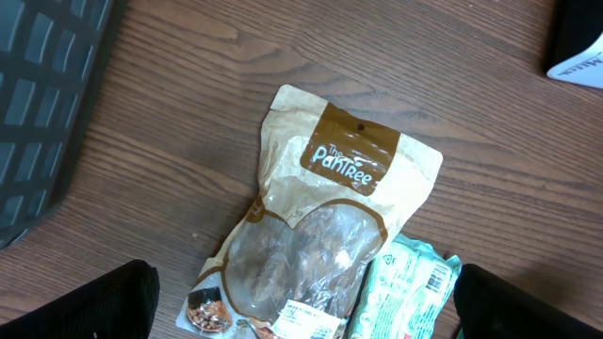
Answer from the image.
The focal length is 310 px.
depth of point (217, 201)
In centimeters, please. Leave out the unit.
27.4

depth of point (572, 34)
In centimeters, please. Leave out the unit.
26.4

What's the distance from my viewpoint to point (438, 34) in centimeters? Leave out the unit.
28.0

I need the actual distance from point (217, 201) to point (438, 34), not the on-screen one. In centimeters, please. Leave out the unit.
25.3

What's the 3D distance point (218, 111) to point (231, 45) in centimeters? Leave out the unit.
5.9

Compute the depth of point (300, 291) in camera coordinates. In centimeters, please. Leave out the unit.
24.6

